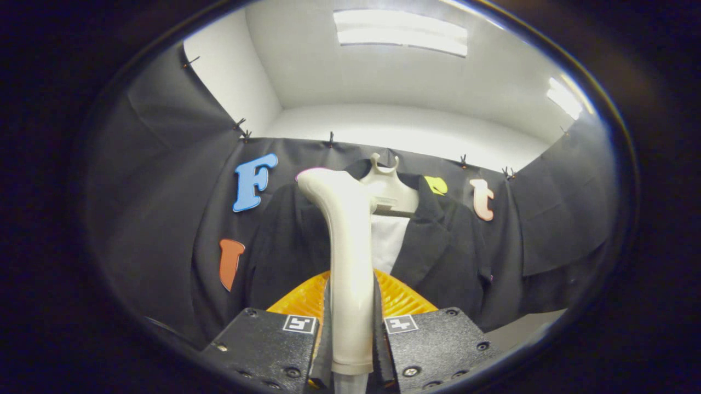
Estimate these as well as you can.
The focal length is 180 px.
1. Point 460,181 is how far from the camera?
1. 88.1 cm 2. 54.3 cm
1
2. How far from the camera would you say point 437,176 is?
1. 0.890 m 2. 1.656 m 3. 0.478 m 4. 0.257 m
1
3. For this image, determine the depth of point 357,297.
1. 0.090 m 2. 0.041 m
1
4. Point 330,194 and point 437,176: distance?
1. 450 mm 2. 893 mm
2
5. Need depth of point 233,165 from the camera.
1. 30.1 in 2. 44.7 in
1
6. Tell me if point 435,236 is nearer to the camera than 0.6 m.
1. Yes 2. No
1
